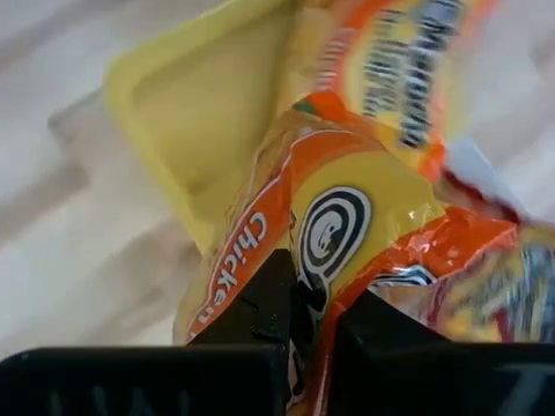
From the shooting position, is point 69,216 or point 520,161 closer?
point 69,216

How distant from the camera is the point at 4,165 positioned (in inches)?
8.18

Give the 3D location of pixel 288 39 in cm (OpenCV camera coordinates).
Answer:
(0.7, -11.6, 25.8)

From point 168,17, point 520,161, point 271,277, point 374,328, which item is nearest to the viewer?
point 374,328

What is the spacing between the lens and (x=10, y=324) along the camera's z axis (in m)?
0.225

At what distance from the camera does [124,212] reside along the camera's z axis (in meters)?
0.240

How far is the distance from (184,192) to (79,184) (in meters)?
0.065

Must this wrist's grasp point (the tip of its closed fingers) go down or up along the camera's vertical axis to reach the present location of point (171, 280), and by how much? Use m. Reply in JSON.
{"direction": "down", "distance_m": 0.033}

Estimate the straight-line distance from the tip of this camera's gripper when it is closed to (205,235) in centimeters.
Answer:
16.5

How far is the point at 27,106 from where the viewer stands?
207mm

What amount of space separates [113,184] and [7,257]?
75 millimetres

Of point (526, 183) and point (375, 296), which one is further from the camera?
point (526, 183)

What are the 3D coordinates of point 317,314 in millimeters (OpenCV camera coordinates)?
(8, 23, 81)

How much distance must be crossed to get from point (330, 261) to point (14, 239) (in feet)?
0.707

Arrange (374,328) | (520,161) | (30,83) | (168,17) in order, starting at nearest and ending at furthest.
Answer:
(374,328) → (30,83) → (168,17) → (520,161)

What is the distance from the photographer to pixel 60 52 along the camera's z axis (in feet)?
0.683

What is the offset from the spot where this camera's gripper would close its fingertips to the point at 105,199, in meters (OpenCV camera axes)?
(-0.116, -0.024, 0.124)

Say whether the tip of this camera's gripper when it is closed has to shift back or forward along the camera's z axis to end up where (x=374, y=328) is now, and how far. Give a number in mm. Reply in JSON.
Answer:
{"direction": "back", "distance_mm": 44}

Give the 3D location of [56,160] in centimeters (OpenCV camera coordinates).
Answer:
(-13.2, -2.9, 21.8)

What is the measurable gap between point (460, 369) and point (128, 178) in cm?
23.2

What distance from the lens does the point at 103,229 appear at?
9.32 inches

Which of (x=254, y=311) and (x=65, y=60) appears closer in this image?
(x=254, y=311)

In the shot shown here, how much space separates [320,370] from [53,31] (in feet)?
0.746

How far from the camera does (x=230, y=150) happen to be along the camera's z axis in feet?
0.853

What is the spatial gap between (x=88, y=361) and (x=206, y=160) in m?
0.227

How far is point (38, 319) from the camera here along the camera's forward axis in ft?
0.759

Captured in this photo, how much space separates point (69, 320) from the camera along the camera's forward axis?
23.9 centimetres
